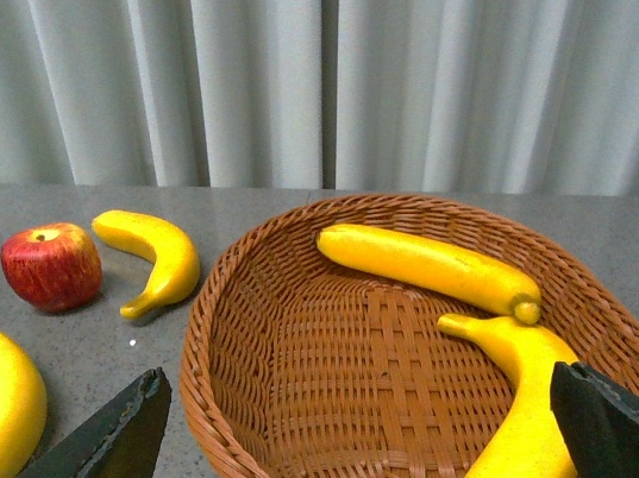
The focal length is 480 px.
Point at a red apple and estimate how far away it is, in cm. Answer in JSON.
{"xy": [51, 262], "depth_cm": 36.2}
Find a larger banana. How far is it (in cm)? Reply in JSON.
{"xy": [451, 270], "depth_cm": 36.1}
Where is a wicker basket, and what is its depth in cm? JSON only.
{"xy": [343, 419], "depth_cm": 28.0}
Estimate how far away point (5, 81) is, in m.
0.62
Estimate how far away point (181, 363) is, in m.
0.25
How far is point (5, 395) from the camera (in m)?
0.26
